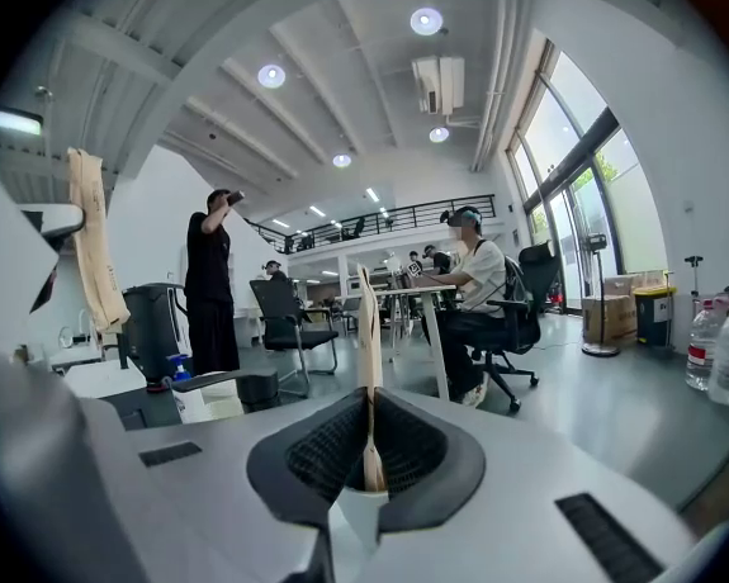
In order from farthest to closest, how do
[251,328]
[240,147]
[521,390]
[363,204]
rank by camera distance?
[363,204], [240,147], [251,328], [521,390]

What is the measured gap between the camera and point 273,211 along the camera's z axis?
6773 millimetres

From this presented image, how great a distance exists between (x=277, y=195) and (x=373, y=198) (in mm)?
3718

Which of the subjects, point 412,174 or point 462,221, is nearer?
point 462,221

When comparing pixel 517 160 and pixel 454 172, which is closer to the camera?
pixel 517 160

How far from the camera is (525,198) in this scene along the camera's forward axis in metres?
3.61

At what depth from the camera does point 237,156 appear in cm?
466.0

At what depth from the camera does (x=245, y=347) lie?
3.22 meters

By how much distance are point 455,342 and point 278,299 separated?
4.964 ft

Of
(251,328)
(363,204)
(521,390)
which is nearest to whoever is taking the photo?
(521,390)

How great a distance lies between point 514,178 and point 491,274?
488.7cm

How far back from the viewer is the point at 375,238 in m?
5.78

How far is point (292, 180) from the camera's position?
642.7 centimetres

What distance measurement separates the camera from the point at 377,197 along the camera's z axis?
6.21 meters

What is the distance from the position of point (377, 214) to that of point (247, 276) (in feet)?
14.12

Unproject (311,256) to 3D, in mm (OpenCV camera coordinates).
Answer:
(-1879, -1231, 6607)

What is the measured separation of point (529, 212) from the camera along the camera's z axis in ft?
11.66

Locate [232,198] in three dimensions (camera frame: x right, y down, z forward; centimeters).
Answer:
(-97.3, -68.7, 119.0)

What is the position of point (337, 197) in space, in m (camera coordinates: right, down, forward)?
(-0.919, -3.202, 6.126)

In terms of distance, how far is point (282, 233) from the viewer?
7.36m

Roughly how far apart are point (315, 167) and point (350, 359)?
6.73m

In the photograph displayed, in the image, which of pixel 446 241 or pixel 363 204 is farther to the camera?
pixel 363 204

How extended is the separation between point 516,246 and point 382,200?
174.46 inches
